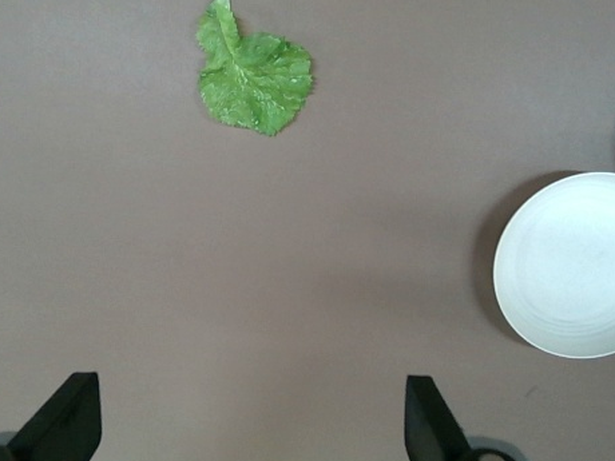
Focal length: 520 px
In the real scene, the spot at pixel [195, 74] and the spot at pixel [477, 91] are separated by 32.8 centimetres, point to point.
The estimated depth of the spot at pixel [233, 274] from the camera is 64.2 centimetres.
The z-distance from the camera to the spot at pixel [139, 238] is 63.1 centimetres.
